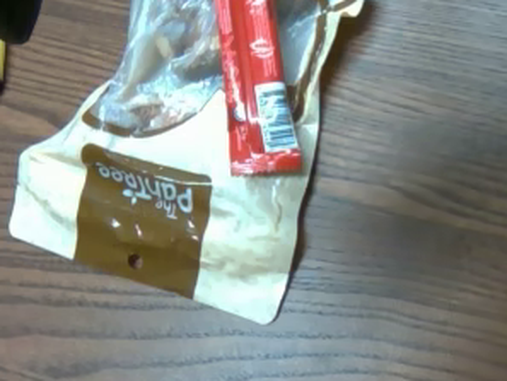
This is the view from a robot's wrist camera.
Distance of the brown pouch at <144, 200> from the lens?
roughly 11.1 in
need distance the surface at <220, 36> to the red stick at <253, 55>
roughly 0.8 in
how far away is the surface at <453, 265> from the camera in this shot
roughly 10.0 in
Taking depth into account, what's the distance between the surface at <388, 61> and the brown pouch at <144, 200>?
roughly 5.7 in
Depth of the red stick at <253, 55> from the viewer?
roughly 10.7 in
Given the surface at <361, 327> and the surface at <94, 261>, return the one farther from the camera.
the surface at <94, 261>
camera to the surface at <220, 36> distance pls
roughly 10.9 in
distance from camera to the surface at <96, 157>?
roughly 11.3 in
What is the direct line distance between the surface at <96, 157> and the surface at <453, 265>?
roughly 7.1 in
